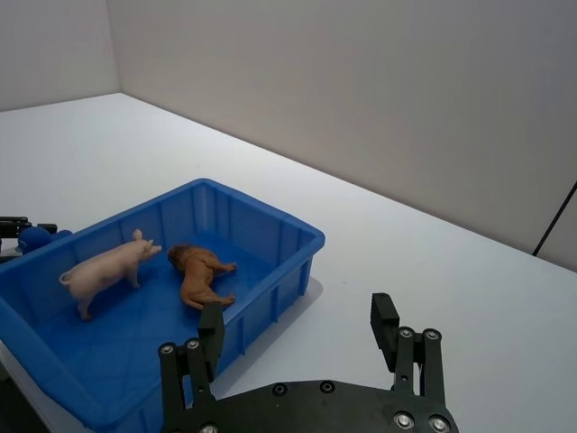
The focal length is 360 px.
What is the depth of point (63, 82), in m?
0.803
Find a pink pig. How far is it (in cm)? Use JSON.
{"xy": [93, 275], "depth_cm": 31.4}
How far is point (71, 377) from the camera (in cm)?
21.3
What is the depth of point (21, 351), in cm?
22.4
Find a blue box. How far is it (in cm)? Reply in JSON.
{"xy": [96, 365], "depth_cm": 29.3}
